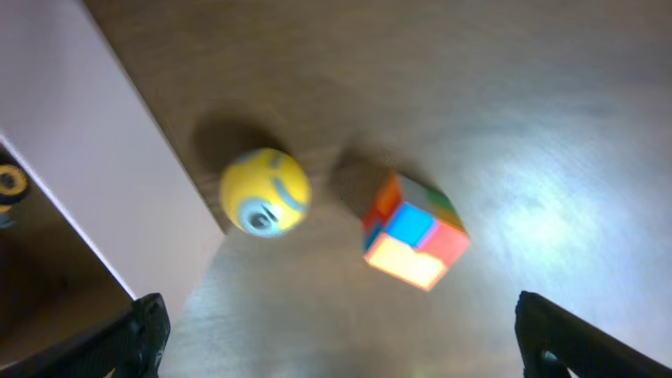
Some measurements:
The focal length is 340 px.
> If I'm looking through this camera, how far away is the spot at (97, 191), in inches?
About 7.5 inches
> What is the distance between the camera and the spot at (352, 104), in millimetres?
About 233 millimetres
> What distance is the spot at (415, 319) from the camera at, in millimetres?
About 318 millimetres
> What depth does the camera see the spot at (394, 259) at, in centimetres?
About 22.6 centimetres
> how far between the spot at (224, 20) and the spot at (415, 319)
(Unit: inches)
About 11.5 inches
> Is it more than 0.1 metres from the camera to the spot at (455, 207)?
Yes
